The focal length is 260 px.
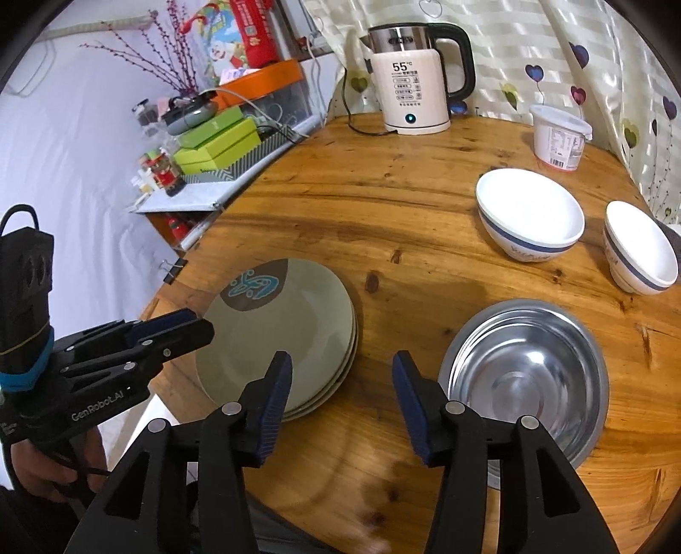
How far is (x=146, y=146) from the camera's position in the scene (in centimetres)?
75.7

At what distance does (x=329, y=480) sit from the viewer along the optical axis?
0.15 m

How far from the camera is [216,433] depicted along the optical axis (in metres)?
0.06

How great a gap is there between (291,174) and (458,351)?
0.42 metres

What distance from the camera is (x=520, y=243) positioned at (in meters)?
0.17

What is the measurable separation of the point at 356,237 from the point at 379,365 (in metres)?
0.15

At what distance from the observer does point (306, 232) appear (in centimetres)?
32.2

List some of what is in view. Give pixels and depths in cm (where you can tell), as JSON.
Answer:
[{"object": "white lidded tub", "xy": [558, 137]}, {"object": "white electric kettle", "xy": [415, 81], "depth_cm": 34.6}]

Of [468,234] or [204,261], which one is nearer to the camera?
[468,234]

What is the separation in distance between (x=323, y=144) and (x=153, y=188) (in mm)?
773

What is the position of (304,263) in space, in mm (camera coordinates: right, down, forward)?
(-33, -24, 241)

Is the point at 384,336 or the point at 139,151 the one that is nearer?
the point at 384,336

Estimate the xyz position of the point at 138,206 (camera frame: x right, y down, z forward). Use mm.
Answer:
(-790, -326, 767)

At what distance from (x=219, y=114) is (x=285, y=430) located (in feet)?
2.25

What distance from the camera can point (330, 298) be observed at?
21.3 centimetres

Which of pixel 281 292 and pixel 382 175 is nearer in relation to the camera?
pixel 281 292

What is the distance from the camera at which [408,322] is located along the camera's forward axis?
214mm

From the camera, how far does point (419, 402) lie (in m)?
0.08
